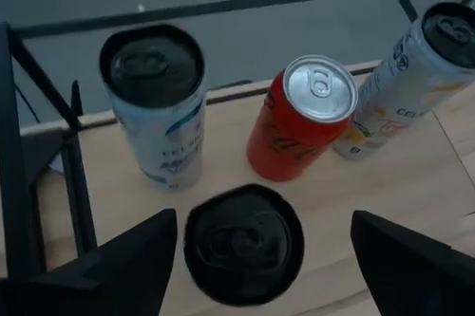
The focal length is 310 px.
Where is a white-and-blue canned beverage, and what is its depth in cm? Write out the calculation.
Position in the image: (151, 57)
Endpoints: (117, 117), (204, 100)
Size in the image = √((204 - 117)² + (117 - 100)²) = 89 px
Physical size ≈ 4.8 cm
Depth = focal length × physical size / size in the image = 310 × 4.8 / 89 = 16.7 cm
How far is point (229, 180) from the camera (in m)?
0.31
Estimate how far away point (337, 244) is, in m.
0.30
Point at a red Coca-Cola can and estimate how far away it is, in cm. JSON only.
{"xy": [308, 109], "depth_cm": 20.3}
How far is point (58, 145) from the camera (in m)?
0.32
